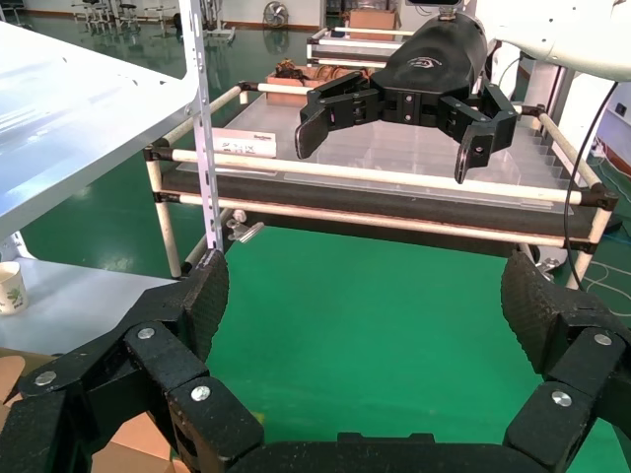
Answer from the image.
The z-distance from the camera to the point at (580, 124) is 146.9 centimetres.
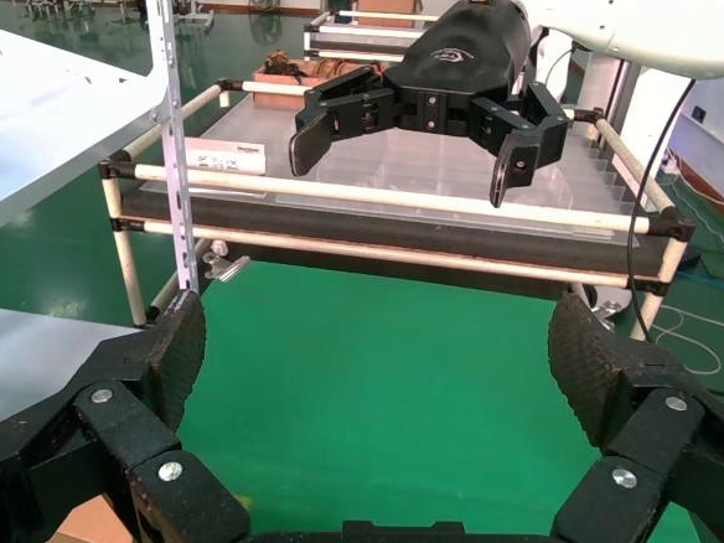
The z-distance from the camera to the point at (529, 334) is 74.3 centimetres.
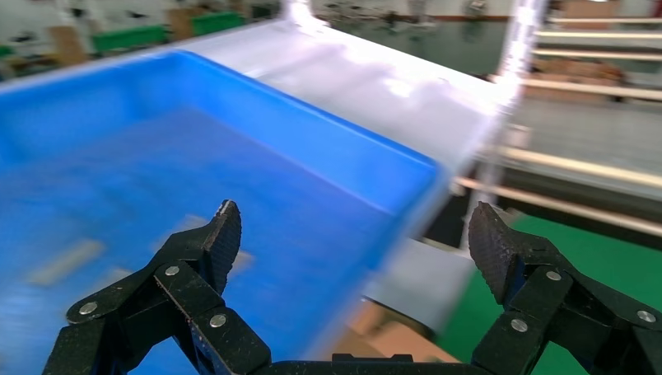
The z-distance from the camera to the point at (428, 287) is 60.4 centimetres.
